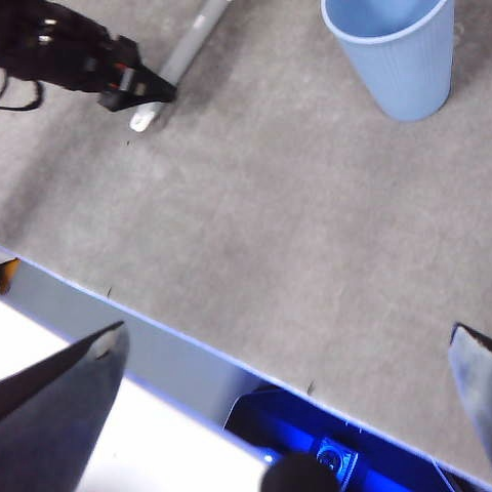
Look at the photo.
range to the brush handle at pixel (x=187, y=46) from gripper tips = 44.0 cm
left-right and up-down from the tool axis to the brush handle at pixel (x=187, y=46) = left by 10.9 cm and up by 9.0 cm
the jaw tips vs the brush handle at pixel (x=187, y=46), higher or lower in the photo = lower
